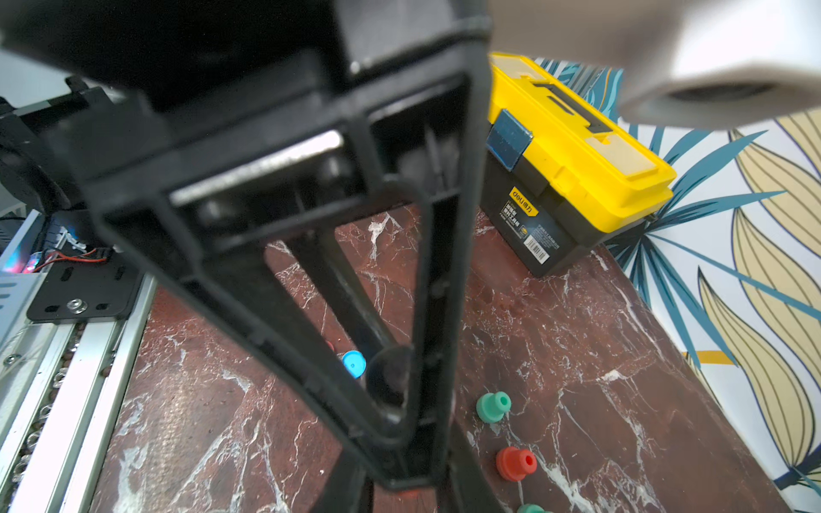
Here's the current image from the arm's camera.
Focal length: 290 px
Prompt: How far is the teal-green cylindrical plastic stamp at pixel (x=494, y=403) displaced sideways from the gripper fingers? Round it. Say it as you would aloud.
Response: right by four inches

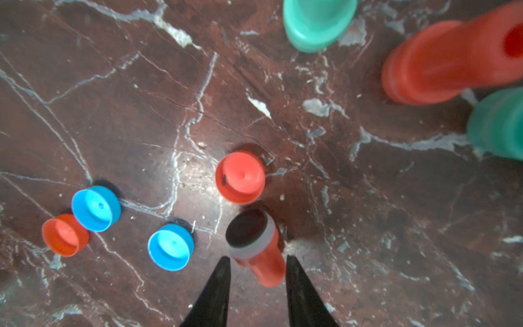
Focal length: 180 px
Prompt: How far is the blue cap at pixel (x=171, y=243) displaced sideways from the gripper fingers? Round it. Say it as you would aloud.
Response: left by two inches

